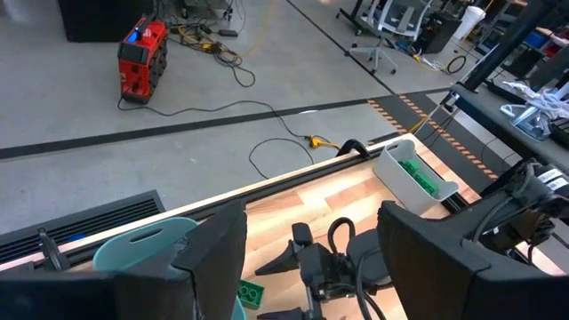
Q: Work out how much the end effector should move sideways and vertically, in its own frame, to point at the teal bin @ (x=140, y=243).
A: left: 23.1 cm; down: 20.6 cm
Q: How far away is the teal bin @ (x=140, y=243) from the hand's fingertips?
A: 40.9 cm
